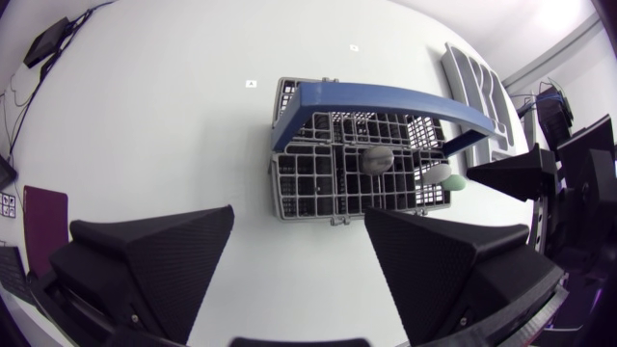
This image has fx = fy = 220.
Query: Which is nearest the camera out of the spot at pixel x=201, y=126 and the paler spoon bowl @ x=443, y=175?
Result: the paler spoon bowl @ x=443, y=175
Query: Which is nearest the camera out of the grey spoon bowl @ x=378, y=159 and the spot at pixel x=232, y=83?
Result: the grey spoon bowl @ x=378, y=159
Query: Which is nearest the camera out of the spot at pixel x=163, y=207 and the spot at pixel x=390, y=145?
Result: the spot at pixel x=390, y=145
